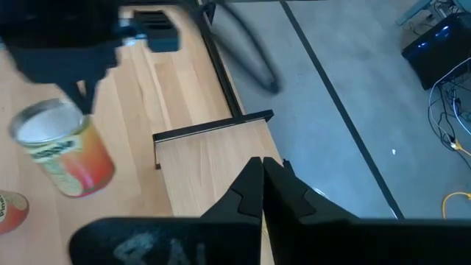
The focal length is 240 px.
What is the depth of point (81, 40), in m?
0.153
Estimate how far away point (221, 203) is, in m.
0.066
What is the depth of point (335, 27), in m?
2.193
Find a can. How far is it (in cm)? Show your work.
Position in the image: (56, 135)
Edge pixels: (31, 105), (104, 185)
Size in pixels = √((104 − 31)² + (185 − 105)²) = 108 px
Actual size ≈ 11.4 cm
Distance = focal length × actual size / size in pixels = 240 × 11.4 / 108 = 25.3 cm
